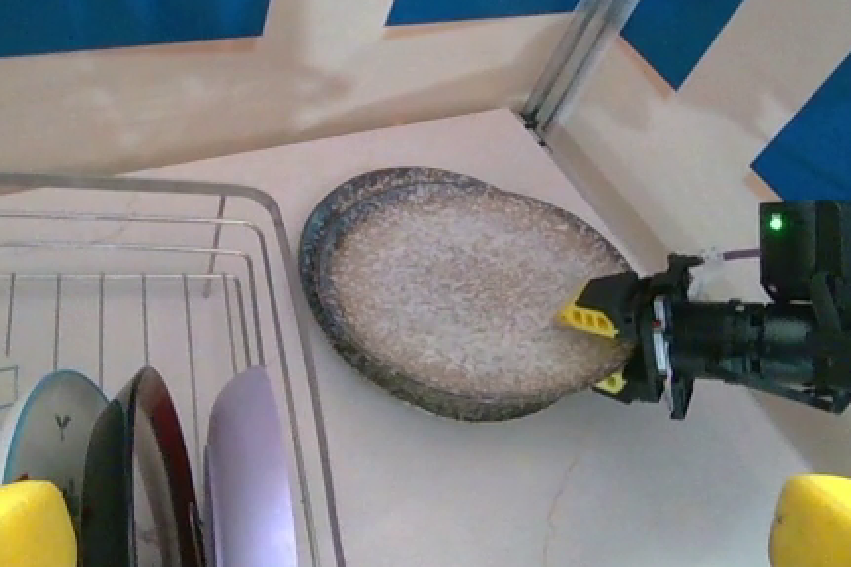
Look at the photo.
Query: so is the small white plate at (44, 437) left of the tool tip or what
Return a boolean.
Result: True
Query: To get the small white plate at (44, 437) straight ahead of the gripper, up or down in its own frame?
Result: down
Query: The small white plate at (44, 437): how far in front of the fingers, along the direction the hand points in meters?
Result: 0.188
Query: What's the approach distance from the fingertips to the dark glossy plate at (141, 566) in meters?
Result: 0.154
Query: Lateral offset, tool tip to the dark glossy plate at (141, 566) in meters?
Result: 0.111 to the left
